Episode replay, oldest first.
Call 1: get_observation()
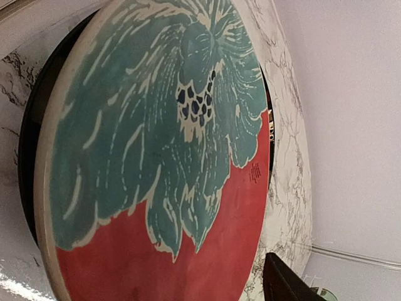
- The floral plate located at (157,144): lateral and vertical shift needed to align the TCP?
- Lining up the fingers on the floral plate located at (157,144) means moving them 28 millimetres to the left and 42 millimetres up.
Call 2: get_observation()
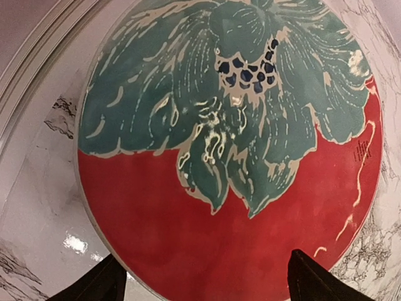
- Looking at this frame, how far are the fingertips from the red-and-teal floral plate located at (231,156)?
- The distance from the fingertips to the red-and-teal floral plate located at (231,156) is 57 millimetres.
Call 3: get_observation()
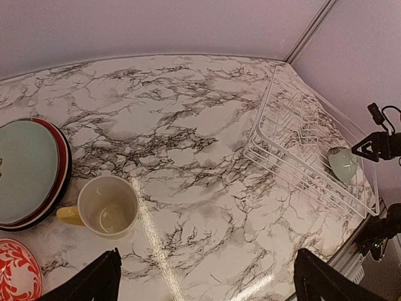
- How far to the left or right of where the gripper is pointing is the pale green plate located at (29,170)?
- The left/right gap between the gripper fingers and the pale green plate located at (29,170) measures 303 millimetres to the left.
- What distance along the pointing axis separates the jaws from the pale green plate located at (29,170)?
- Depth-wise, along the approach, the pale green plate located at (29,170) lies in front of the fingers by 178 millimetres.
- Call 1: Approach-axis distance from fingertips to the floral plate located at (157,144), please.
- The gripper's remaining advance to be level with the floral plate located at (157,144) is 50 millimetres.
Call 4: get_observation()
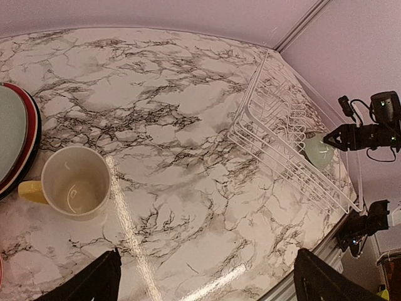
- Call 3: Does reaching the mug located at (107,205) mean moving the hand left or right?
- Aligning the TCP with the mug located at (107,205) requires a shift to the left.
